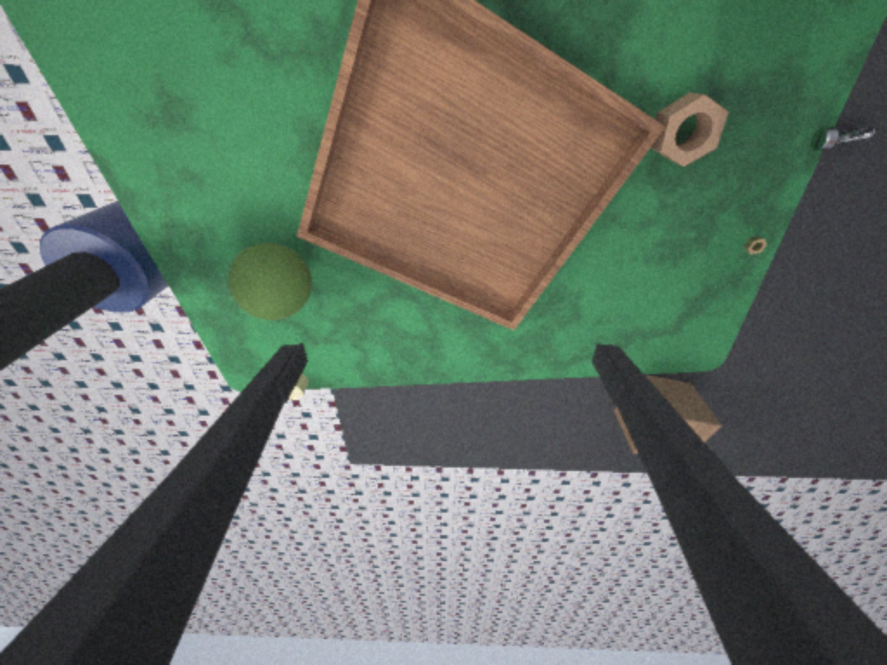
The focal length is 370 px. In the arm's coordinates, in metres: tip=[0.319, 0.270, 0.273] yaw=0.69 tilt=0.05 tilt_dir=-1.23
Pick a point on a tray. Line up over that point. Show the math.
Tray: pixel (465, 154)
Spot straight below the gripper: (453, 175)
Error right in the picture ≈ 0.009 m
Error up in the picture ≈ 0.015 m
Picture right, in the arm's axes = (cos(yaw), sin(yaw)) = (cos(0.69), sin(0.69)) = (0.771, 0.637)
Picture up, in the arm's axes = (-sin(yaw), cos(yaw)) = (-0.637, 0.771)
Move = error right · picture right + error up · picture up = 0.009 · (0.771, 0.637) + 0.015 · (-0.637, 0.771) = (-0.003, 0.017) m
Target = tip + move = (0.319, 0.270) + (-0.003, 0.017) = (0.316, 0.287) m
Distance to move = √((-0.003)² + 0.017²) = 0.017 m
Lined up already (within 0.02 m)? 0.017 < 0.02, so yes
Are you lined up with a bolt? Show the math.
Bolt: pixel (832, 135)
Spot straight below the gripper: (453, 175)
Error right in the picture ≈ 0.268 m
Error up in the picture ≈ 0.028 m
Picture right, in the arm's axes = (cos(yaw), sin(yaw)) = (cos(0.69), sin(0.69)) = (0.771, 0.637)
Picture up, in the arm's axes = (-sin(yaw), cos(yaw)) = (-0.637, 0.771)
Move = error right · picture right + error up · picture up = 0.268 · (0.771, 0.637) + 0.028 · (-0.637, 0.771) = (0.189, 0.192) m
Target = tip + move = (0.319, 0.270) + (0.189, 0.192) = (0.508, 0.462) m
Distance to move = √(0.189² + 0.192²) = 0.269 m
Lined up (within 0.02 m)? 0.269 ≥ 0.02, so no
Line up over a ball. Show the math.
Ball: pixel (269, 281)
Spot straight below the gripper: (453, 175)
Error right in the picture ≈ -0.146 m
Error up in the picture ≈ -0.065 m
Picture right, in the arm's axes = (cos(yaw), sin(yaw)) = (cos(0.69), sin(0.69)) = (0.771, 0.637)
Picture up, in the arm's axes = (-sin(yaw), cos(yaw)) = (-0.637, 0.771)
Move = error right · picture right + error up · picture up = -0.146 · (0.771, 0.637) + (-0.065) · (-0.637, 0.771) = (-0.071, -0.143) m
Target = tip + move = (0.319, 0.270) + (-0.071, -0.143) = (0.248, 0.127) m
Distance to move = √((-0.071)² + (-0.143)²) = 0.160 m
Lined up already (within 0.02 m)? 0.160 ≥ 0.02, so no
